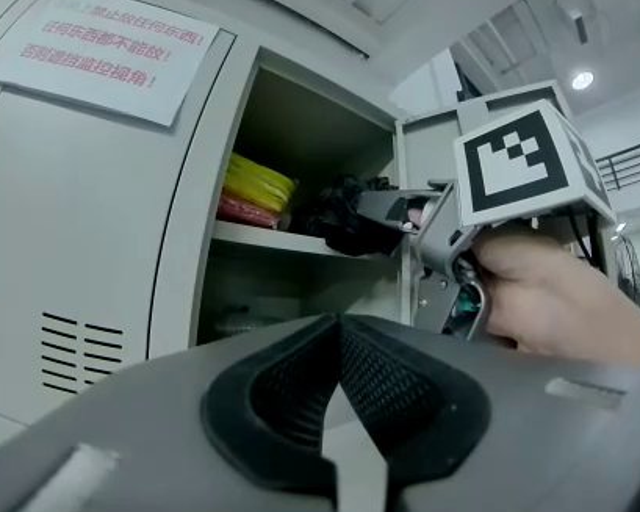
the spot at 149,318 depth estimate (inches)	6.3
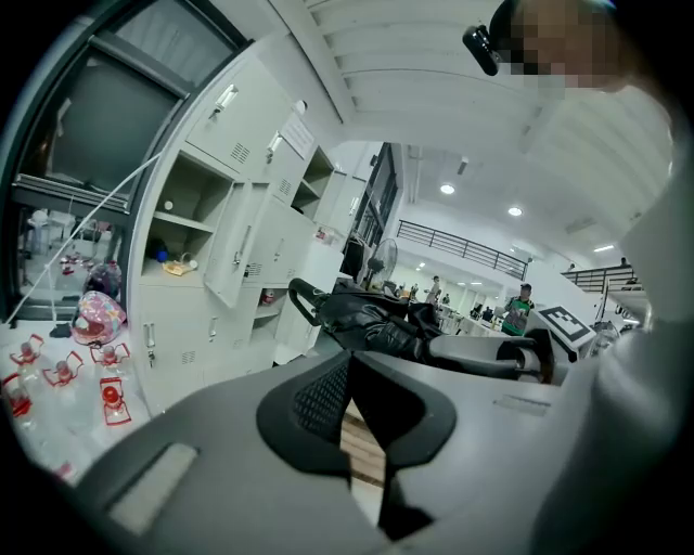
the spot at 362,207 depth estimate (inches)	134.6
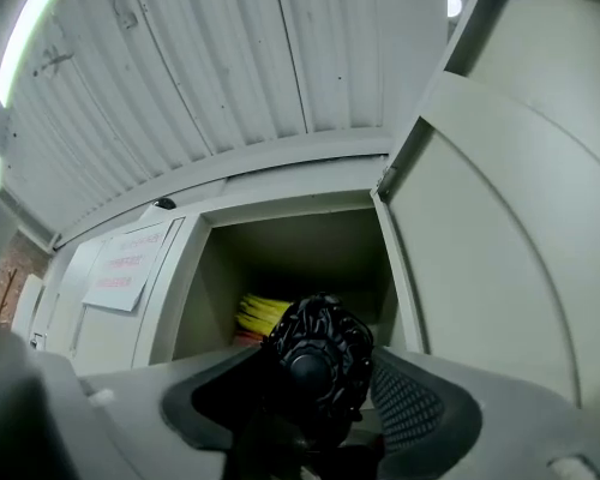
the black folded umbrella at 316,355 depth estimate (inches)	3.4
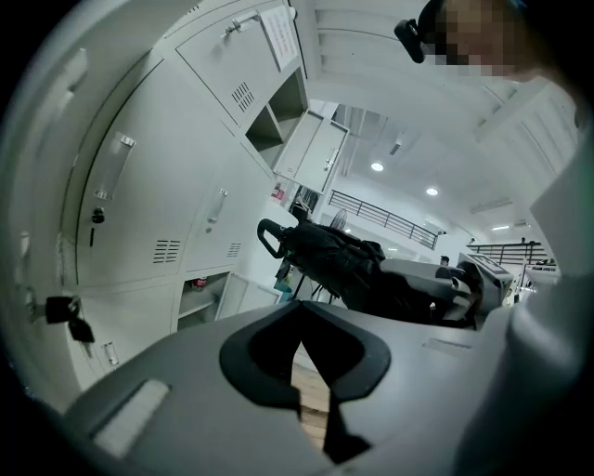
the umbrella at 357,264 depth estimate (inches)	5.8
